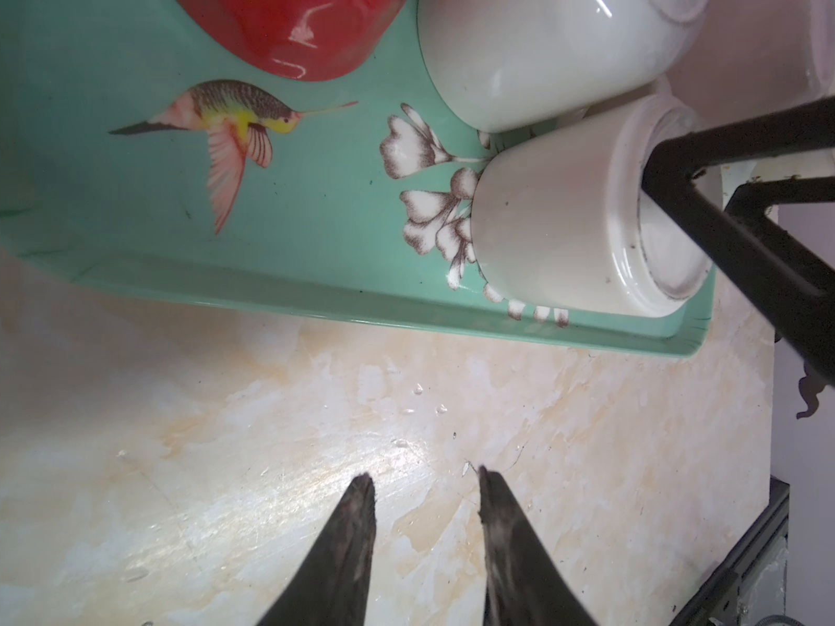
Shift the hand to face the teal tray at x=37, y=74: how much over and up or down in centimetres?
11.1cm left; 9.7cm up.
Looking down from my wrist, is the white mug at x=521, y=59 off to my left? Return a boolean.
False
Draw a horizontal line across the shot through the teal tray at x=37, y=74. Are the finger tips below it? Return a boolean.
True.
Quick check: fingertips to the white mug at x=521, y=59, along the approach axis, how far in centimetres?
9.5cm.
